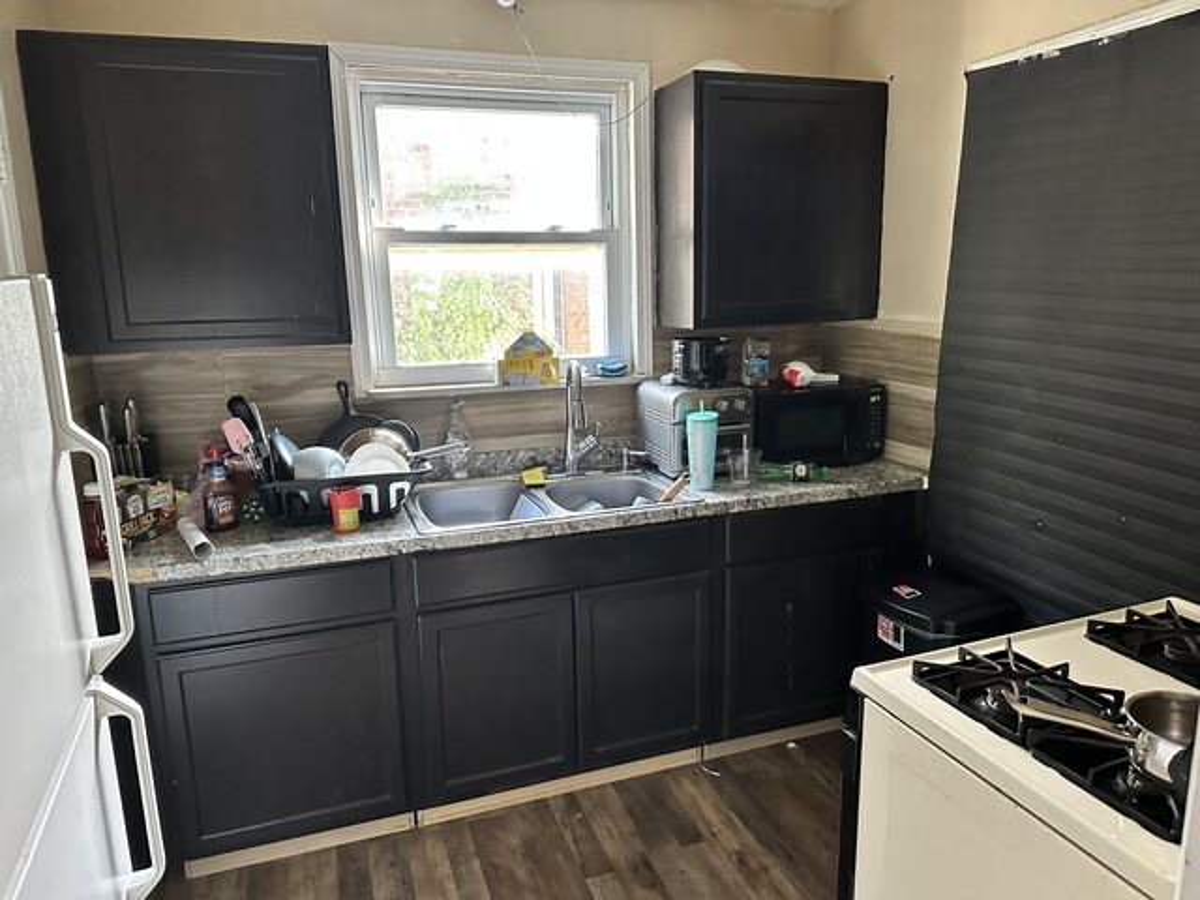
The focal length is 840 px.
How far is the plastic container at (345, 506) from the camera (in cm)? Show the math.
Opposite edges: (344, 485), (348, 534)
Actual span ≈ 12.7 cm
Apparent span = √((348 - 344)² + (534 - 485)²) = 49 px
Distance = focal length · actual span / apparent span = 840 · 12.7 / 49 = 217.7 cm
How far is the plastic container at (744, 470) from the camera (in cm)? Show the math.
Opposite edges: (744, 449), (744, 486)
Actual span ≈ 11.6 cm
Apparent span = 486 - 449 = 37 px
Distance = focal length · actual span / apparent span = 840 · 11.6 / 37 = 263.4 cm
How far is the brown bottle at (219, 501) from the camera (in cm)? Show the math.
Opposite edges: (218, 461), (222, 531)
Actual span ≈ 18.4 cm
Apparent span = √((222 - 218)² + (531 - 461)²) = 70 px
Distance = focal length · actual span / apparent span = 840 · 18.4 / 70 = 220.8 cm
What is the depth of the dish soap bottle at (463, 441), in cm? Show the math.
Opposite edges: (457, 398), (459, 479)
Actual span ≈ 26.0 cm
Apparent span = √((459 - 457)² + (479 - 398)²) = 81 px
Distance = focal length · actual span / apparent span = 840 · 26.0 / 81 = 269.6 cm
